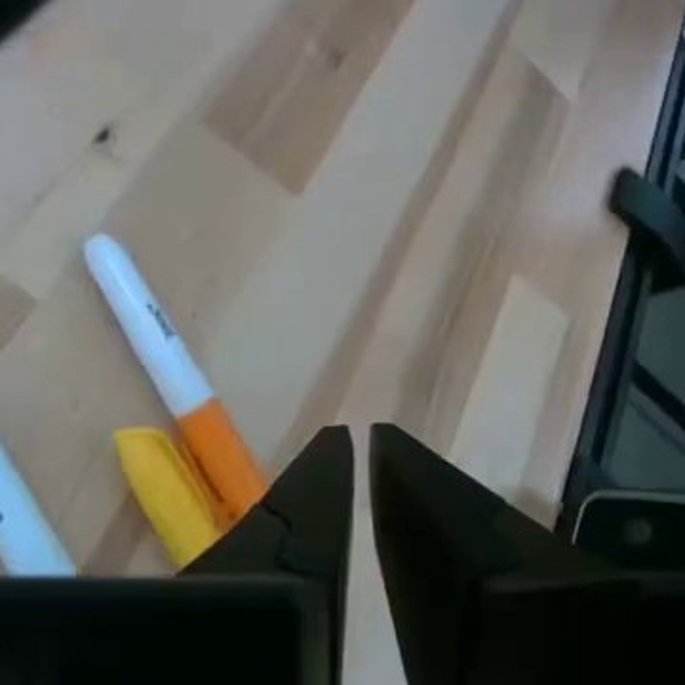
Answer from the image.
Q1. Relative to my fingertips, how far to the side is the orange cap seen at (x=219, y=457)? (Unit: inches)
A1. 1.3 inches to the left.

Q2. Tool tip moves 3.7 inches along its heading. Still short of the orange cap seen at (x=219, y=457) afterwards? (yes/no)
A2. No.

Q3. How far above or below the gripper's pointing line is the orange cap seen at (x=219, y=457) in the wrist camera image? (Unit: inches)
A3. 1.0 inches down.

